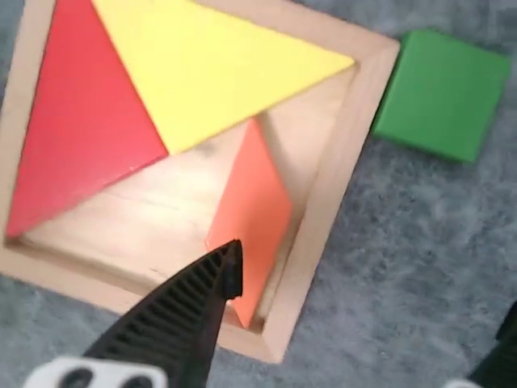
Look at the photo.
Measure the width of the green square from the image.
Answer: 36 millimetres
